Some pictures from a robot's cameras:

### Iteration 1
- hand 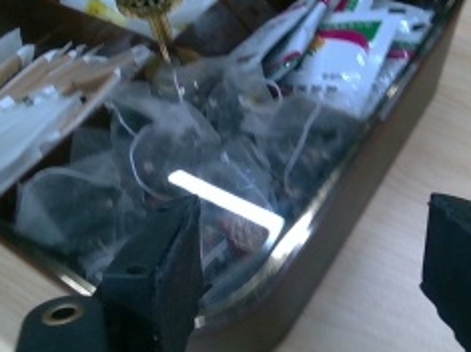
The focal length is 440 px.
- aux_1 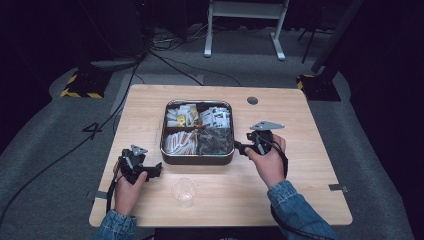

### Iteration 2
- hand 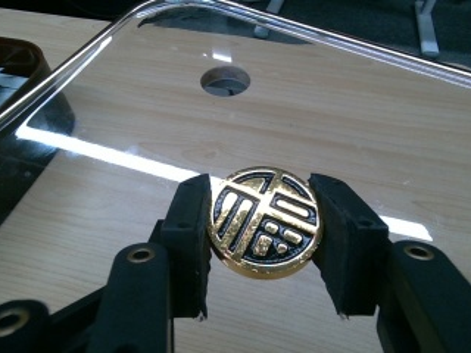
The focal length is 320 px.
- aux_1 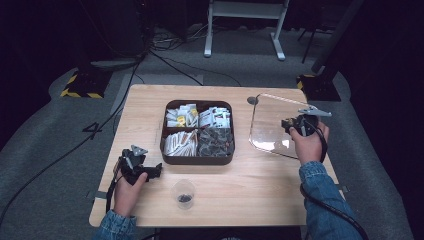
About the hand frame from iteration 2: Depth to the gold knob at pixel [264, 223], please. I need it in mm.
about 89 mm
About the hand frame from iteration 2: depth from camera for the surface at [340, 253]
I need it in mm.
about 76 mm
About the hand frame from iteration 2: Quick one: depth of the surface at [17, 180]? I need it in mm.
about 230 mm
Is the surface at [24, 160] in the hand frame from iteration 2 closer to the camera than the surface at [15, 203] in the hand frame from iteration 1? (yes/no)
no
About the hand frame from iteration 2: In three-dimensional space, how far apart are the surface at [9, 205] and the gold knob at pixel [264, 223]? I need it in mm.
about 220 mm
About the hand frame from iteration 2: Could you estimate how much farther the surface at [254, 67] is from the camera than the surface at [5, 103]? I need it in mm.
about 127 mm
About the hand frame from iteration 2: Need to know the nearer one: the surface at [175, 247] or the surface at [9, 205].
the surface at [175, 247]
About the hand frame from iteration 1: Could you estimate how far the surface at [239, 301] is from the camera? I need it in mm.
about 140 mm
